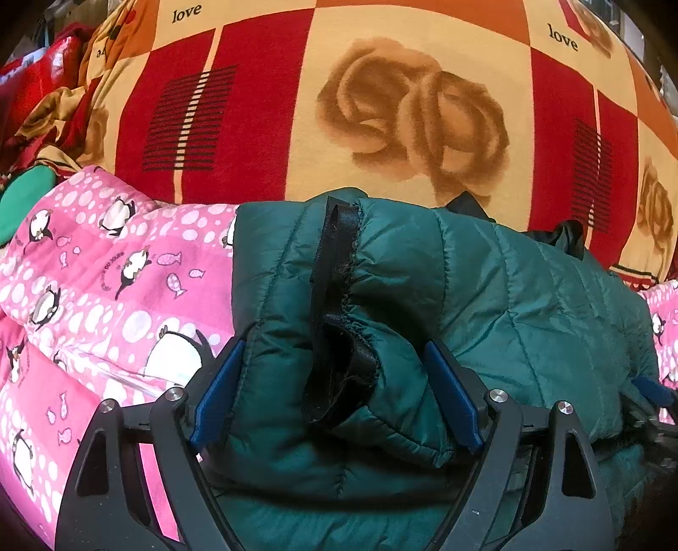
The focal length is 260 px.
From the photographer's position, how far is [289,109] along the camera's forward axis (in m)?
0.219

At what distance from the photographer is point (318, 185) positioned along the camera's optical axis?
9.34 inches

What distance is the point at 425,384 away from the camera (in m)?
0.094

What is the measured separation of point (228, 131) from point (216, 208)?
9.0 centimetres

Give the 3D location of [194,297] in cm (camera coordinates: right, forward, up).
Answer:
(-9.7, 16.1, -1.3)

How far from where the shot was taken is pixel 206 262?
189 millimetres

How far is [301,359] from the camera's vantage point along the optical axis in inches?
3.84

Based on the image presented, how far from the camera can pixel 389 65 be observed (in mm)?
191

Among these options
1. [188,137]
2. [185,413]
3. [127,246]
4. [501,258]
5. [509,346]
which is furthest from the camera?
[188,137]

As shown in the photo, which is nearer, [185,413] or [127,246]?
[185,413]

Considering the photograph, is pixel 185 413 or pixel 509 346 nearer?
pixel 185 413

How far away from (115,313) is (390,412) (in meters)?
0.190

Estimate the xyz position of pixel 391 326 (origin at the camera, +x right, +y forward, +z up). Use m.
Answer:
(0.023, 0.104, -0.020)

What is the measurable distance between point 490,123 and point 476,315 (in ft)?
0.709

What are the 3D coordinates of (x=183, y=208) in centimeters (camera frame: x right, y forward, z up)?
(-15.3, 22.4, 6.9)

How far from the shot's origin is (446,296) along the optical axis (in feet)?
0.361

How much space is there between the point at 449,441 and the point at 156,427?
3.78 inches

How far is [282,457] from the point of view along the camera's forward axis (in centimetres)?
7.7

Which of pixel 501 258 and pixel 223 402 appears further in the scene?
pixel 501 258

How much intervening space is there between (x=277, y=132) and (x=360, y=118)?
8.2cm

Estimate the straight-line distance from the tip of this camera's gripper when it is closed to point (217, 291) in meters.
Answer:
0.095

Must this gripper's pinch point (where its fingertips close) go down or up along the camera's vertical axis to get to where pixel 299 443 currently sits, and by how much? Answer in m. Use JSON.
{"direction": "down", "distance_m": 0.026}

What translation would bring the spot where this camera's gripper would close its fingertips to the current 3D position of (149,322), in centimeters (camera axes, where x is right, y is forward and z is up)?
(-12.0, 0.6, 0.6)

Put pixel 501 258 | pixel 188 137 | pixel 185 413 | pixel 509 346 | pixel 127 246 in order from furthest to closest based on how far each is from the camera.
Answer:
pixel 188 137 → pixel 127 246 → pixel 501 258 → pixel 509 346 → pixel 185 413

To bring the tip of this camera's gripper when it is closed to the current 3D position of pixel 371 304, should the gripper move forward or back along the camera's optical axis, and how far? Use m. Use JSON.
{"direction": "back", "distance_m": 0.029}

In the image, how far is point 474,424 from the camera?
0.203ft

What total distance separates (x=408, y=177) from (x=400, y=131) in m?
0.046
